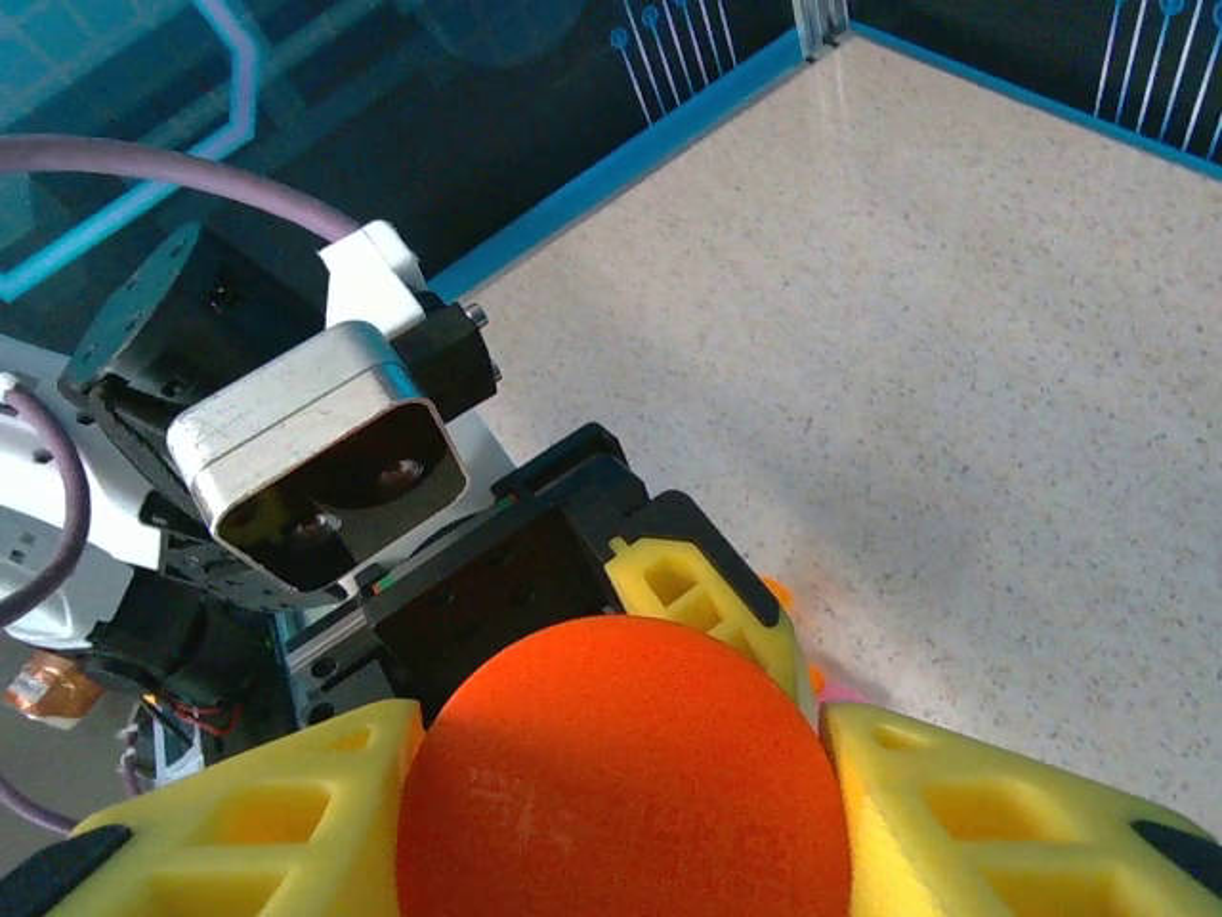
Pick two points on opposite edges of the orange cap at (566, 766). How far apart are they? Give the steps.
True size ≈ 4.3 cm
Opposite edges: (413, 766), (829, 766)
Size in pixels = 829 - 413 = 416 px
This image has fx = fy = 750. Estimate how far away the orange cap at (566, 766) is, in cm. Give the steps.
Depth = focal length × true size / size in pixels = 750 × 4.3 / 416 = 7.8 cm
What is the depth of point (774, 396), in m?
0.53
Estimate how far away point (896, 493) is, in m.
0.46
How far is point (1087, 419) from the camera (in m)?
0.44
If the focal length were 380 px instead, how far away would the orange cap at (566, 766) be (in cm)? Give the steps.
Depth = focal length × true size / size in pixels = 380 × 4.3 / 416 = 3.9 cm
